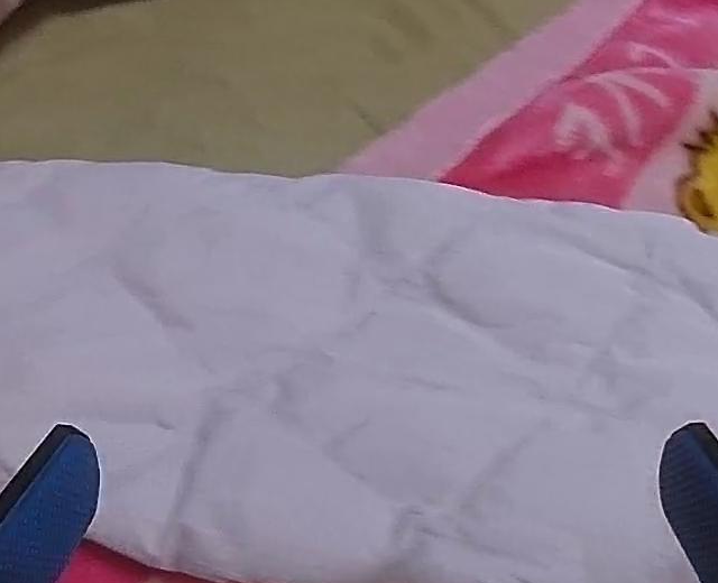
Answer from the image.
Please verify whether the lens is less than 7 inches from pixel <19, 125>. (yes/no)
No.
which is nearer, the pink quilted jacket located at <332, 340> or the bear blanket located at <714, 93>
The pink quilted jacket.
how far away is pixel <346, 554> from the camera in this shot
7.2 inches.
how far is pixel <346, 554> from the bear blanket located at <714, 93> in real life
13.8 inches.
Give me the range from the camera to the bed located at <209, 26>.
15.4 inches.
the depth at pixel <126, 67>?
14.2 inches.
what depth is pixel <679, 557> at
7.6 inches.
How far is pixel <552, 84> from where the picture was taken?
14.9 inches.
